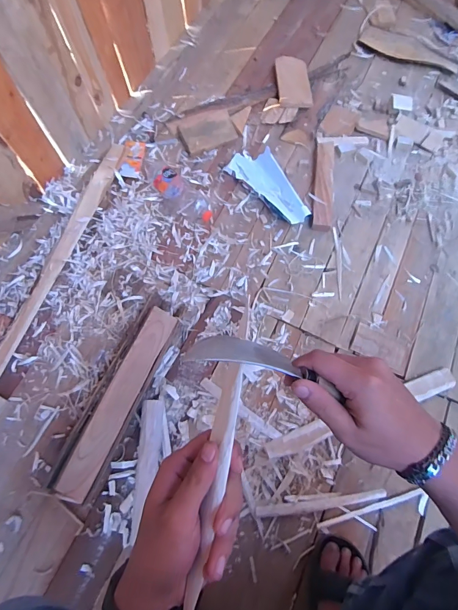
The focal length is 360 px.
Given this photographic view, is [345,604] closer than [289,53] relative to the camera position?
Yes

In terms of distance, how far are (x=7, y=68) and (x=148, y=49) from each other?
0.468 metres

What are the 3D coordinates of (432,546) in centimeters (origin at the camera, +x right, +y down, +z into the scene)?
(21.8, 26.0, 38.3)

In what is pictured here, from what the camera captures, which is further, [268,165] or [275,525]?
[268,165]

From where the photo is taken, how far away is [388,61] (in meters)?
1.166

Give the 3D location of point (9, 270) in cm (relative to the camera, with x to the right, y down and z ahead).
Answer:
(-49.6, -7.8, 80.7)

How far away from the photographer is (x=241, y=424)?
0.729 m

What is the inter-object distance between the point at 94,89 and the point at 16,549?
1.020m

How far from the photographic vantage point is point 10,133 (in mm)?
735

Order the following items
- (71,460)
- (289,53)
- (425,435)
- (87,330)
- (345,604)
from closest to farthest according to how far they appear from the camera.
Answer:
(425,435)
(345,604)
(71,460)
(87,330)
(289,53)

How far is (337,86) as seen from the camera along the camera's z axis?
3.640 feet

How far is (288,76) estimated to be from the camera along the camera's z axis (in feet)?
3.485

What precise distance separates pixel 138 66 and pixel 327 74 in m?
0.578

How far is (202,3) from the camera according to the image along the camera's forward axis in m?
1.168

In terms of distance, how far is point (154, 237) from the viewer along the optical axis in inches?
35.26

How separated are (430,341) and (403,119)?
68.2cm

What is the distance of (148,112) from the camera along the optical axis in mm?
1022

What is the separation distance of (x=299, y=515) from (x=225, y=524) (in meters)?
0.526

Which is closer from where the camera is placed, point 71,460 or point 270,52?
point 71,460

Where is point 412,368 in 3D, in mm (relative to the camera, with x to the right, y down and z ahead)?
(414, 143, 805)

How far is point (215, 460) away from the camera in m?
0.263

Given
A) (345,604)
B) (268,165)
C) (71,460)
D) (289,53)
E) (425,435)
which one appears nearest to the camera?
(425,435)

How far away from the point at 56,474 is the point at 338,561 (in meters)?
0.532
